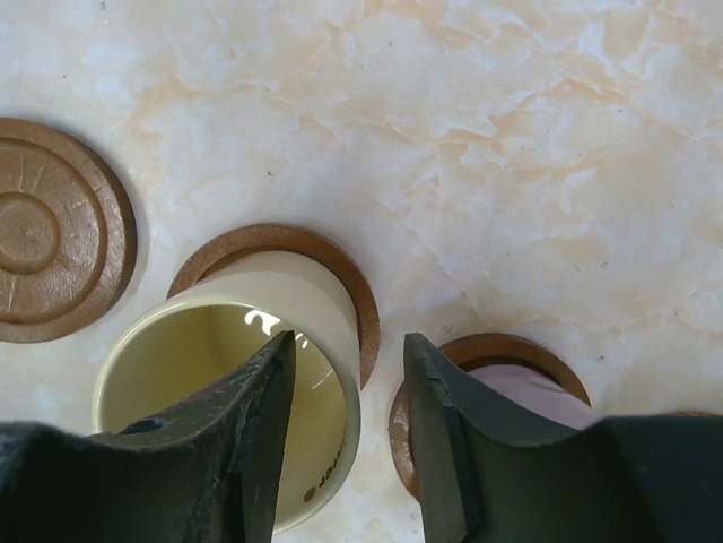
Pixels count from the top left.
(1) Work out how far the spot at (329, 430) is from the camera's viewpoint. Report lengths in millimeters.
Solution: 159
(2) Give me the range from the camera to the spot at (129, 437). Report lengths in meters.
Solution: 0.063
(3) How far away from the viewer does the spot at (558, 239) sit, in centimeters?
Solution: 22.8
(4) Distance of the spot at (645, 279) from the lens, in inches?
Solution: 9.2
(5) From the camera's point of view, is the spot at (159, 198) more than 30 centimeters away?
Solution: no
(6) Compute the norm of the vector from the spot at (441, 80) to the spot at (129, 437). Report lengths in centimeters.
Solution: 20.4
